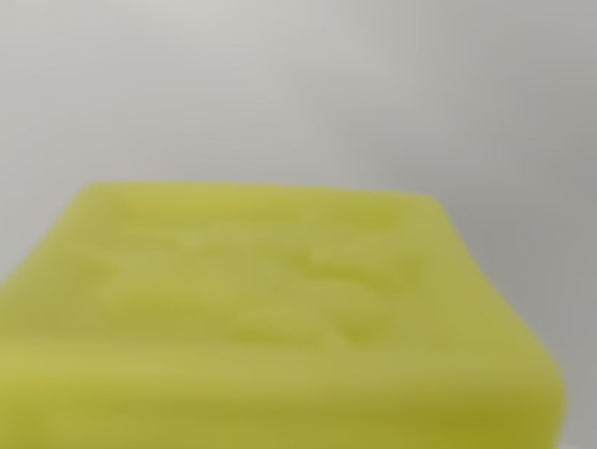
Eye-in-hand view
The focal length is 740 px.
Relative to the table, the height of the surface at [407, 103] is 0.0 cm.
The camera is 25.0 cm above the table.
